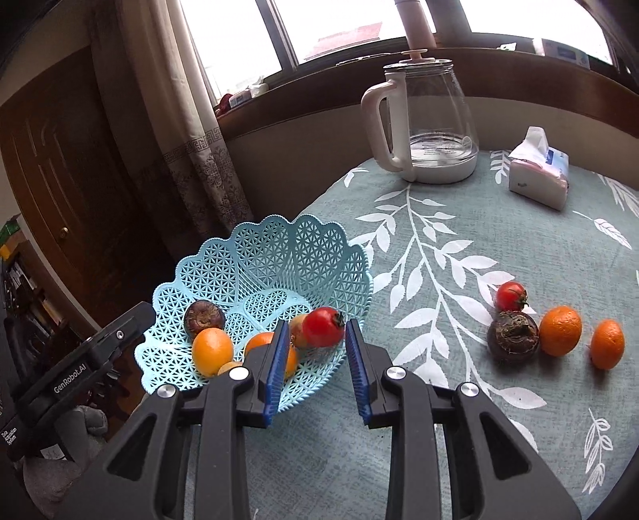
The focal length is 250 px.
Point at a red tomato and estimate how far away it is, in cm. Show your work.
Location: (322, 327)
Opposite edges: (322, 307), (325, 347)
Apparent size = sqrt((325 - 322)^2 + (347 - 307)^2) = 40 px
True size ≈ 2.7 cm
Distance = focal length * true size / apparent size = 250 * 2.7 / 40 = 16.9 cm
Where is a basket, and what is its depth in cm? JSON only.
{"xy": [276, 268], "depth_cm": 26.6}
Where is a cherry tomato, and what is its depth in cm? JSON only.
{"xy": [511, 295], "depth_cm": 14.5}
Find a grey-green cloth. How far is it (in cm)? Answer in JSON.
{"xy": [442, 246], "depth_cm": 23.0}
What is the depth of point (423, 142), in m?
0.313
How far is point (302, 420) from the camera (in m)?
0.150
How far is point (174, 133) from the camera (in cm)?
76.7
